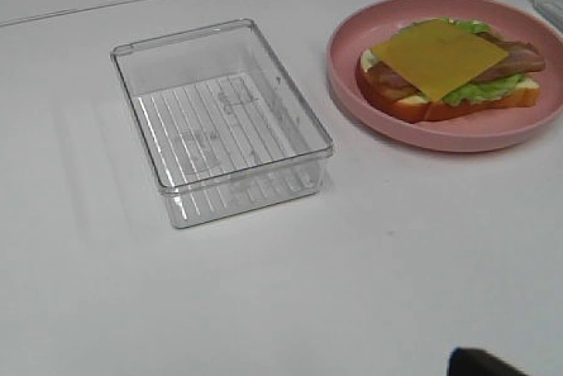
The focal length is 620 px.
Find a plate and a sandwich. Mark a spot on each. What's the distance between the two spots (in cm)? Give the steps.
Plate: pixel (492, 129), depth ≈ 52.1 cm
Sandwich: pixel (444, 68), depth ≈ 53.4 cm
Offset across the image ≈ 6.4 cm
Depth offset = 53.4 − 52.1 = 1.3 cm
Straight-line distance = √(offset across the image² + depth offset²) = √(6.4² + 1.3²) = 6.5 cm
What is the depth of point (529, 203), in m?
0.476
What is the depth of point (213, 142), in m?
0.538
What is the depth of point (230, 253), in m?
0.457
